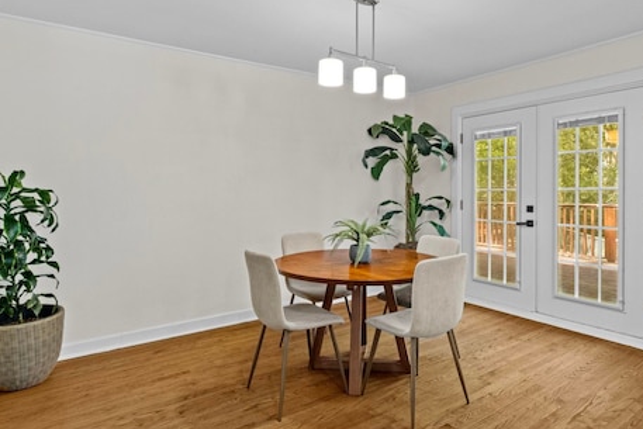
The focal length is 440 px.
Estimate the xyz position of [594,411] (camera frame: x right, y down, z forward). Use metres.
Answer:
(1.52, 1.09, 2.31)

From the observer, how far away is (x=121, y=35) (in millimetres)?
3511

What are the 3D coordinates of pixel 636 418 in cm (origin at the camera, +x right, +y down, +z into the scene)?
(169, 110, 221)

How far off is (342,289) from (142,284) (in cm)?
162

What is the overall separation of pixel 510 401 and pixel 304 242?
1975mm

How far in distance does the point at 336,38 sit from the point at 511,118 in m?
1.93

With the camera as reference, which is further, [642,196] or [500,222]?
[500,222]

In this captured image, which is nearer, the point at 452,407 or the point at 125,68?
the point at 452,407

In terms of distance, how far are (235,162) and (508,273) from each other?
2.89 m

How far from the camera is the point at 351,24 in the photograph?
3.06 meters

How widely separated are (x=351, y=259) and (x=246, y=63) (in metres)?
2.25

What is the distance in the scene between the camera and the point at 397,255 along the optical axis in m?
3.23

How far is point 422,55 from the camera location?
3.72 meters

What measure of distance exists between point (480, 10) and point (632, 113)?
5.09 ft

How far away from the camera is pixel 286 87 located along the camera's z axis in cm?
433

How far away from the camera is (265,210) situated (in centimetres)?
429

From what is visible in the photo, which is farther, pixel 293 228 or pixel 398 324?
pixel 293 228

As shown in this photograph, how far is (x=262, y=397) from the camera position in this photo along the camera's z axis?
8.84 ft

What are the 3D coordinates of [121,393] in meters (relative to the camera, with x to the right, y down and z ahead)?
(-1.19, 1.08, 2.87)

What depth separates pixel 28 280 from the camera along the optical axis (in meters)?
2.91

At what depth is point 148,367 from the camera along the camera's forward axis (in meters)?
3.24

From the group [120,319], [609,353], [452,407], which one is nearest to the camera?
[452,407]

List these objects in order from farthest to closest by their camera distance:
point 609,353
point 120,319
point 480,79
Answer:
point 480,79, point 120,319, point 609,353
